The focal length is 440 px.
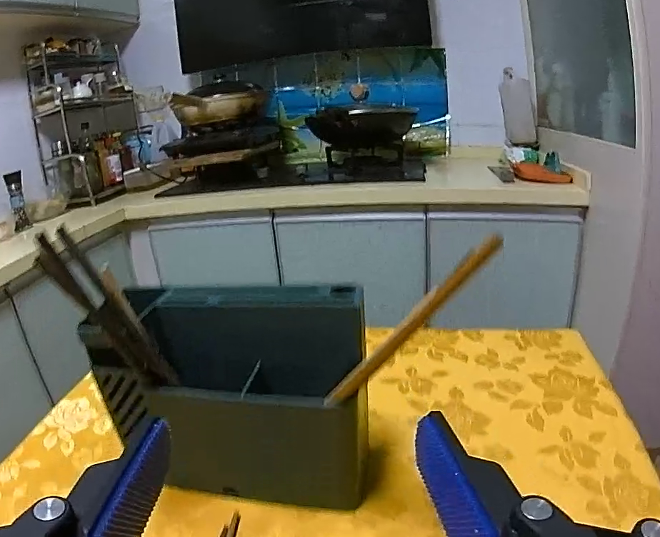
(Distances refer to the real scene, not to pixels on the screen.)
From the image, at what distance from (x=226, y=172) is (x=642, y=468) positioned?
125.1 cm

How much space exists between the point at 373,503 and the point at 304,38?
4.405 ft

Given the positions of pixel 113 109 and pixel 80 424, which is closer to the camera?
pixel 80 424

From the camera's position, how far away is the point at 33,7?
915mm

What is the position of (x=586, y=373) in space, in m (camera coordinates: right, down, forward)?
(0.305, 0.114, 0.444)

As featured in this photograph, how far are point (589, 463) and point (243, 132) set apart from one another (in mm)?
1120

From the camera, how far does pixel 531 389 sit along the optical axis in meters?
0.433

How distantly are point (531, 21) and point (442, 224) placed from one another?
857mm

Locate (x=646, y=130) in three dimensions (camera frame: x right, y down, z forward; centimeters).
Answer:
(53.9, -24.8, 58.0)

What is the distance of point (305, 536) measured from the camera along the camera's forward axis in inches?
11.35

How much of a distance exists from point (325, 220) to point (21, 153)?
101.2 cm

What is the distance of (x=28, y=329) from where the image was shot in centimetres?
78.2

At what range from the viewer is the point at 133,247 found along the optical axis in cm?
116.8

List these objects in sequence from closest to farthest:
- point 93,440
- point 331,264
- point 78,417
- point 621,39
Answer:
point 93,440, point 78,417, point 621,39, point 331,264

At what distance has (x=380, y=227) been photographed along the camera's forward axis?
1017mm

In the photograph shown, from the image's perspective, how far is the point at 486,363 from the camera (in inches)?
19.36

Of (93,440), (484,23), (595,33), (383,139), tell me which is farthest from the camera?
(484,23)

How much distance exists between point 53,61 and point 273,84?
2.540 ft

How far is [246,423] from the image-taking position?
287mm

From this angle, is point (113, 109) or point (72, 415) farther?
point (113, 109)

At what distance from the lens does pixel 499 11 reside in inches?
48.60

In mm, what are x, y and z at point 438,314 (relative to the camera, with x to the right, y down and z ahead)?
(269, 109, 1065)

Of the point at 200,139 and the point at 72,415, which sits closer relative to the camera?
the point at 72,415
